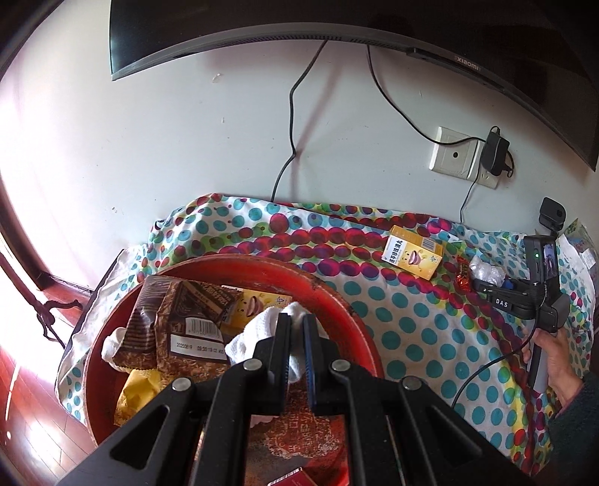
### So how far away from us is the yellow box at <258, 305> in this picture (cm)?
The camera is 24.9cm from the yellow box at <258, 305>.

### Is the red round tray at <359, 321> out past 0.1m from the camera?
Yes

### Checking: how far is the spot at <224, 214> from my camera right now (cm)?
40.0cm, roughly.

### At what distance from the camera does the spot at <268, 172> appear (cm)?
It's 39.2cm away.

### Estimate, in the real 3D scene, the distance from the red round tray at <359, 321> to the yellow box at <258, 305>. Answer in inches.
Somewhere around 4.3in.

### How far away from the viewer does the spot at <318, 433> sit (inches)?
6.8in, roughly.

